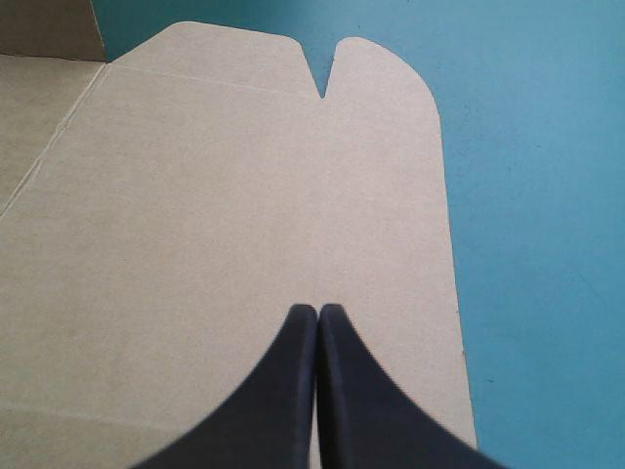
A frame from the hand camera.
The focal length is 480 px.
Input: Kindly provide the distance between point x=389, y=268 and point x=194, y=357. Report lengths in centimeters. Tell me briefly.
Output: Straight-line distance, point x=389, y=268 to point x=194, y=357: 12.9 centimeters.
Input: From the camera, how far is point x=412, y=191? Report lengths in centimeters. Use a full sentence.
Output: Point x=412, y=191 lies at roughly 35.2 centimeters from the camera.
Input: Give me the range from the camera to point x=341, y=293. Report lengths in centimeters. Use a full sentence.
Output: The distance between the lens and point x=341, y=293 is 29.0 centimeters.
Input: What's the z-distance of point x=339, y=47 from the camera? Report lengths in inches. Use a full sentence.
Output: Along the camera's viewing axis, point x=339, y=47 is 18.4 inches out.
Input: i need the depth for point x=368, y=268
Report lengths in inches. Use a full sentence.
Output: The range from the camera to point x=368, y=268 is 12.0 inches.
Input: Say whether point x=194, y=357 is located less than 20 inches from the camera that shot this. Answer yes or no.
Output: Yes.
